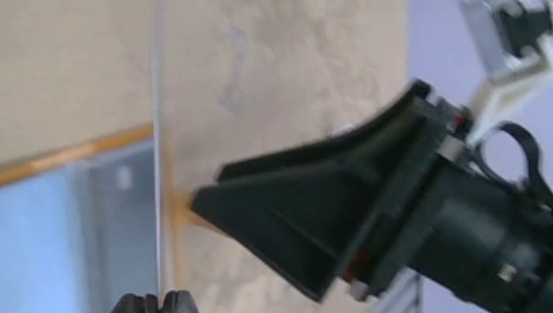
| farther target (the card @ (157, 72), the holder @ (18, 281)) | The card. |
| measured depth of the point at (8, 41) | 0.282m. |
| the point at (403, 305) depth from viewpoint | 0.803m. |
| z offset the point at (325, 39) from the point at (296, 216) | 0.234m. |
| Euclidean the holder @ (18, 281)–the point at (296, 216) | 0.130m. |
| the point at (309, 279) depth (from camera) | 0.331m. |
